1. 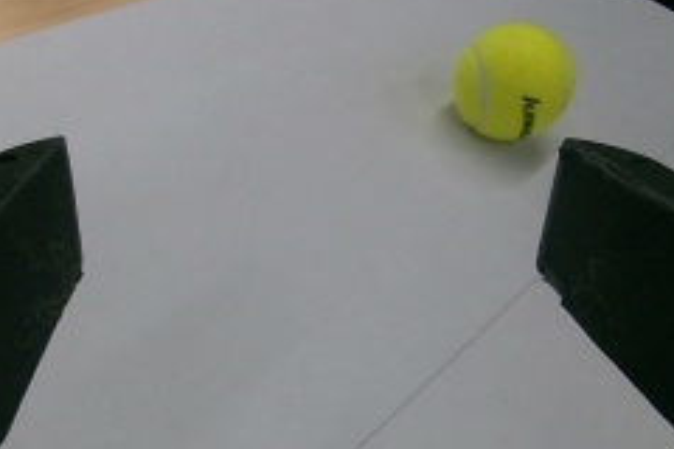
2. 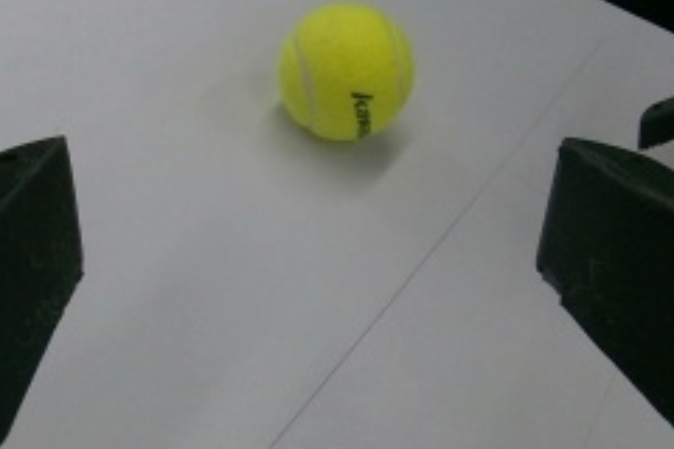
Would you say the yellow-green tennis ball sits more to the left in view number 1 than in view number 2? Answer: no
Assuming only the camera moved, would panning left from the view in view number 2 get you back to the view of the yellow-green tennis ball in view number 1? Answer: yes
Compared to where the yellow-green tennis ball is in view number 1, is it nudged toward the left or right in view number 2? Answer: left
